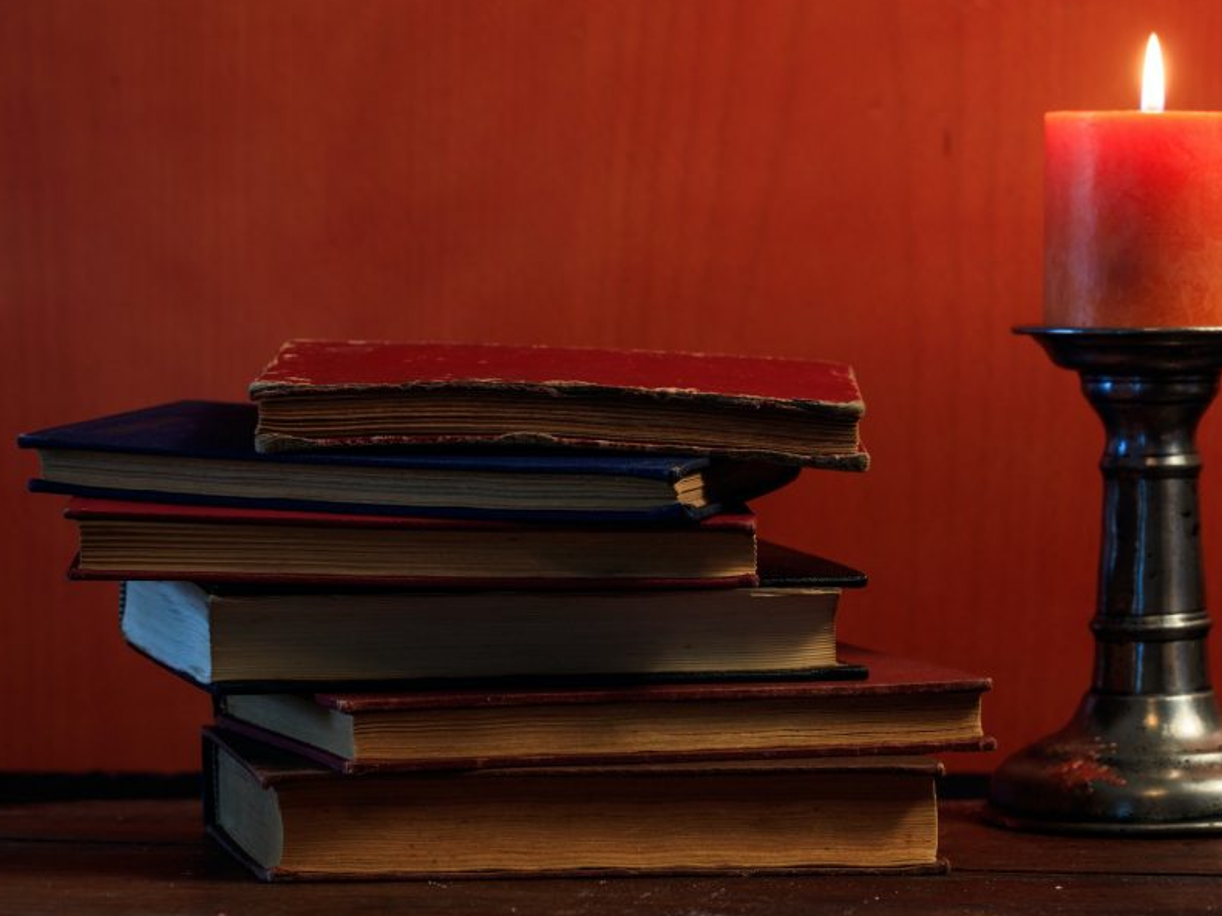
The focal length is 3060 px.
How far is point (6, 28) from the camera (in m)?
1.041
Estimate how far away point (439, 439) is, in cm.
84.9
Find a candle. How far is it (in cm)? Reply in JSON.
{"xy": [1145, 215], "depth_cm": 90.9}
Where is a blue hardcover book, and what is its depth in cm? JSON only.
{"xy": [371, 478], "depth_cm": 84.6}
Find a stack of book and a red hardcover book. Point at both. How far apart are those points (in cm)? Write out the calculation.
Stack of book: at (509, 618), depth ≈ 86.2 cm
Red hardcover book: at (626, 723), depth ≈ 85.9 cm
Gap in the image plane ≈ 4.4 cm
Depth gap = 86.2 - 85.9 = 0.3 cm
Straight-line distance = √(gap in the image plane² + depth gap²) = √(4.4² + 0.3²) = 4.4 cm
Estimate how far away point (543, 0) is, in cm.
103.9
